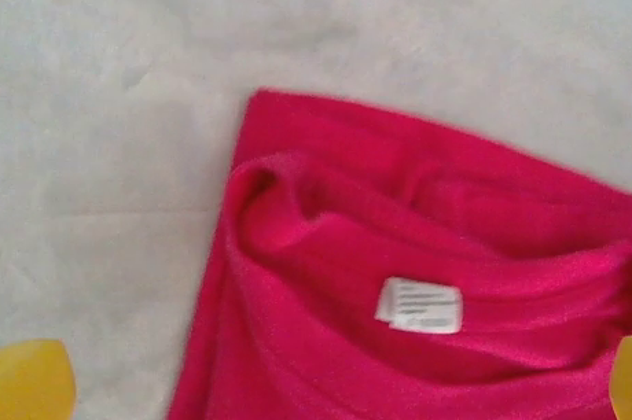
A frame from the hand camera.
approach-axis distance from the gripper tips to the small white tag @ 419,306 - 0.085 metres
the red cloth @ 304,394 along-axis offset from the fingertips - 0.069 metres
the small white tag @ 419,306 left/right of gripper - Right
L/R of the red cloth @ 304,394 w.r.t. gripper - Left
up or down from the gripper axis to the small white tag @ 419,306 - Down
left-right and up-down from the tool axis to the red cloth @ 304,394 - Left: 0.012 metres; down: 0.086 metres
